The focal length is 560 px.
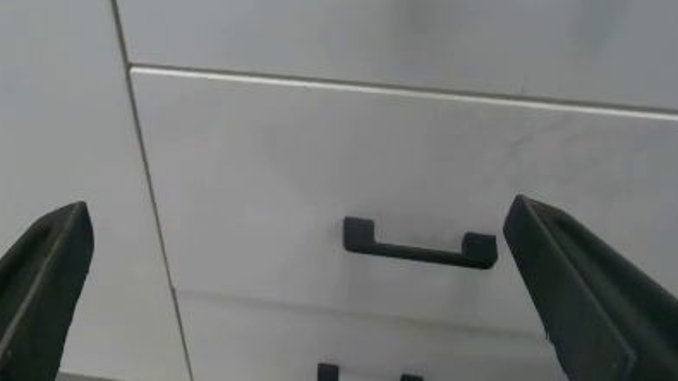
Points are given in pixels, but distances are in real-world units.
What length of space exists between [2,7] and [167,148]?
0.376ft

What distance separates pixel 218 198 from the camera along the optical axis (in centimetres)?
36.9

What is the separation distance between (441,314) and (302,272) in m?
0.12

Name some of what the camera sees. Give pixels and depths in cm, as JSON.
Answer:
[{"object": "white drawer fronts", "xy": [435, 186], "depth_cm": 35.7}]

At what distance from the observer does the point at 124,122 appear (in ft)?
1.06

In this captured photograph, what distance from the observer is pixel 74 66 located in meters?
0.29

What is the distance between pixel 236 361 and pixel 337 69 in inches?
14.20

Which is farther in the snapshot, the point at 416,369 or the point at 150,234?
the point at 416,369

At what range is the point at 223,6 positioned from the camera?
271 mm

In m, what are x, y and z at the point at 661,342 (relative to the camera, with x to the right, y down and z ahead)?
(0.050, 0.024, 0.092)

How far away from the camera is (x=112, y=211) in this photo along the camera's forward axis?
383mm

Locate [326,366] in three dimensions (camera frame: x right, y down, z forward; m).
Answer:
(-0.012, 0.174, 0.542)

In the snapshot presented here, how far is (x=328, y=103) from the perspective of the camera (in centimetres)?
31.1

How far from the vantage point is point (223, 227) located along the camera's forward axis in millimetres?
392

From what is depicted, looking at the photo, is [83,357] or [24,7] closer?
[24,7]

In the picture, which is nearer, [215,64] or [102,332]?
[215,64]

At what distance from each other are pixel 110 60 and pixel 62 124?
63mm

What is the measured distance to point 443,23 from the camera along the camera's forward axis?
27.8 cm
